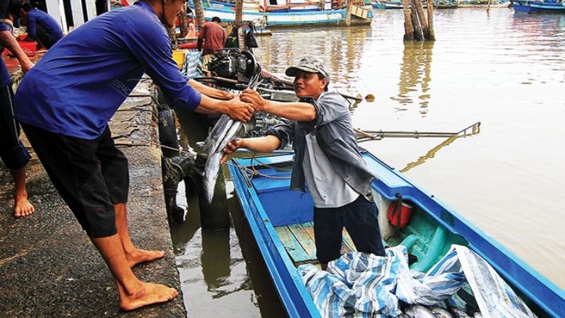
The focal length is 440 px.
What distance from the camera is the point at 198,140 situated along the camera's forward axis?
32.8ft

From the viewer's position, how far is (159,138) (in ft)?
23.9

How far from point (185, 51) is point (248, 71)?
10.5 meters

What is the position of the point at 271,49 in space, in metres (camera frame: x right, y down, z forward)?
(-0.58, -5.87, 23.41)

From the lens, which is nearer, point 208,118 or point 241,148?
point 241,148

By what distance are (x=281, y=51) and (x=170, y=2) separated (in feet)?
67.0

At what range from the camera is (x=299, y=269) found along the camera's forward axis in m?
3.87

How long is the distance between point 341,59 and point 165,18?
18.2 meters

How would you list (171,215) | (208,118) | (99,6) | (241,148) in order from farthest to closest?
(99,6), (208,118), (171,215), (241,148)

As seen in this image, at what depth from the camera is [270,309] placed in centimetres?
461

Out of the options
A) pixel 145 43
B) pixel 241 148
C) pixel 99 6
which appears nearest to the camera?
pixel 145 43

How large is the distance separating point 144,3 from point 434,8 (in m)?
54.2

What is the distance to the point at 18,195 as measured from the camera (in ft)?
11.7

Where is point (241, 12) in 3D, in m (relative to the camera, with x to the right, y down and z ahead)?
(-1.58, -5.59, 16.72)

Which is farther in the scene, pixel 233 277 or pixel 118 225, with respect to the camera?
pixel 233 277

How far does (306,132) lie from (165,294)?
58.9 inches

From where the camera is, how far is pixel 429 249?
4105 millimetres

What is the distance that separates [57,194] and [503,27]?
109 feet

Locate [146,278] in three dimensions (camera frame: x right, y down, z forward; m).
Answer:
(-0.86, 0.76, 2.78)

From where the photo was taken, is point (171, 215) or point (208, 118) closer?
point (171, 215)

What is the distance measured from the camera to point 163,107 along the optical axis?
797cm

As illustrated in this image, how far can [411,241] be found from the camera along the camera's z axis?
175 inches

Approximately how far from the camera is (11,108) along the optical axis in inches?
138
